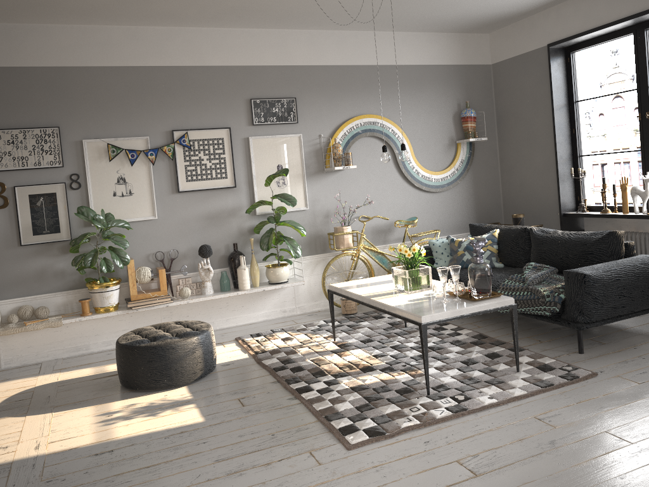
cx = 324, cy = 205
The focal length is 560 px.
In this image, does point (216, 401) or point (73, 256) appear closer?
point (216, 401)

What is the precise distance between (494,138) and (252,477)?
17.6 ft

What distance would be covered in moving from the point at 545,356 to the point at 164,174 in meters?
3.70

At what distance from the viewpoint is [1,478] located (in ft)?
9.49

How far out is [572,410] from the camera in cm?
308

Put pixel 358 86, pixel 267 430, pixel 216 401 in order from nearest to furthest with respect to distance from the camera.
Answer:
pixel 267 430
pixel 216 401
pixel 358 86

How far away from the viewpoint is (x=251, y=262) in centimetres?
553

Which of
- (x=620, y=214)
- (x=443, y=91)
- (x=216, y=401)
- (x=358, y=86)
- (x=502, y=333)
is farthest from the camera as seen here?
(x=443, y=91)

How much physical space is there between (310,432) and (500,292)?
2165 millimetres

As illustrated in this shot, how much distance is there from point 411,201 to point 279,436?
386 cm

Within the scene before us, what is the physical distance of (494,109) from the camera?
22.8 feet

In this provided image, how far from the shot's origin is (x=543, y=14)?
240 inches

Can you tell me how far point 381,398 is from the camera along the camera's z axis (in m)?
3.42

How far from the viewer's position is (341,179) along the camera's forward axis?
6.15m

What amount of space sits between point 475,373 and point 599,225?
3.15 meters

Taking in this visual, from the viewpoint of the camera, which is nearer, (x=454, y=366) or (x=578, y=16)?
(x=454, y=366)

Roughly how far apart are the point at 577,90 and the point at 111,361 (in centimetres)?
540

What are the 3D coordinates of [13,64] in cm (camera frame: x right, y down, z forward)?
(-273, -124, 493)

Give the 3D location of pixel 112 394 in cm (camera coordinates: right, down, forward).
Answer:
(-152, 135, 401)

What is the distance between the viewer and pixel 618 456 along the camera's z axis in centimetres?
257

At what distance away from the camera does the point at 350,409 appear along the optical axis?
3313 millimetres

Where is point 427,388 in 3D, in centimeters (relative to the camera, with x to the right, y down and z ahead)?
(63, 111, 341)

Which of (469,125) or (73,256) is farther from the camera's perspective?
(469,125)
